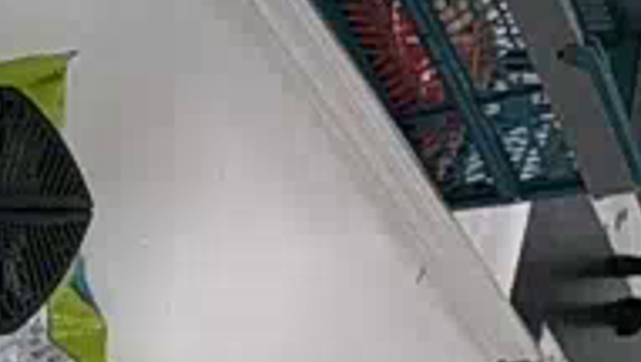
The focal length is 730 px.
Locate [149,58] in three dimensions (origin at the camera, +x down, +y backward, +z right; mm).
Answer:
(-62, -368, -86)

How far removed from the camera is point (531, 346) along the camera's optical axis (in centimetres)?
60.0

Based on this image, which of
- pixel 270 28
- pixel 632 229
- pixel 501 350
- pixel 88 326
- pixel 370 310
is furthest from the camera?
pixel 632 229

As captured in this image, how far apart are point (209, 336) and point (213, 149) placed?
0.328 ft

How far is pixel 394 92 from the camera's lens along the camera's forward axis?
506 mm

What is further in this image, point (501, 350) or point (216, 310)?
point (501, 350)

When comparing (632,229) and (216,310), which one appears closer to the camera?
(216,310)

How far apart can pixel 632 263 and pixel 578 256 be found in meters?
0.84

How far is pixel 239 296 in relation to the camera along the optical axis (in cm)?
39.6

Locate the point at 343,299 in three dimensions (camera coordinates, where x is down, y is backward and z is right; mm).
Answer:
(77, -471, 15)

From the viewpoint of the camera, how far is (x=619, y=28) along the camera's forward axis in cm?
61.1

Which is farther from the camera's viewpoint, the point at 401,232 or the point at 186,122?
the point at 401,232

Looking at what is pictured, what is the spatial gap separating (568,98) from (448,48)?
0.261 feet

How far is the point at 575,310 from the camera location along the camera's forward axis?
299.9cm

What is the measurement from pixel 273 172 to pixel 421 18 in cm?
13.2

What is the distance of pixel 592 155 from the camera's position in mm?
474

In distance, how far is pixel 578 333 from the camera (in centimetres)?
301.3

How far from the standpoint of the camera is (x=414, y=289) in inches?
21.29

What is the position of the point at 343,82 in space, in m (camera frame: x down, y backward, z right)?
(-0.060, -0.444, 0.014)

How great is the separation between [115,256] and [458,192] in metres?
0.29

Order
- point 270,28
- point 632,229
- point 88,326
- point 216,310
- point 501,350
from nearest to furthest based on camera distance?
1. point 88,326
2. point 216,310
3. point 270,28
4. point 501,350
5. point 632,229

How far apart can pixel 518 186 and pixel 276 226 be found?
0.628 ft

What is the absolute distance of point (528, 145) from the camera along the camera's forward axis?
0.50 metres
